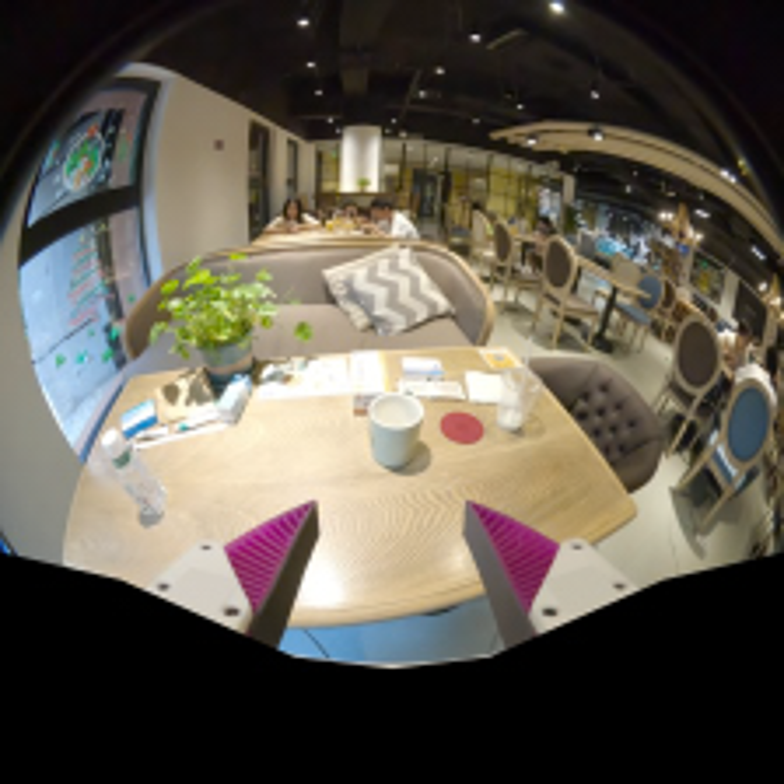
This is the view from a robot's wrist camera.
Question: Should the robot plan a wider path for the grey-white cup than for the striped cushion @ 390,288? Return JSON.
Answer: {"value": "no"}

Question: Want the green potted plant farther from the image centre? Push it from which side, right or left? Return JSON.
Answer: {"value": "right"}

Question: If arms enter from the left and right edges of the photo and the nearer arm always does the grasp, should the left arm take the green potted plant? Return JSON.
Answer: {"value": "yes"}

Question: If a lidar swept both from the same distance, which of the striped cushion @ 390,288 or the grey-white cup would it hit with more beams? Return JSON.
Answer: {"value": "the striped cushion"}

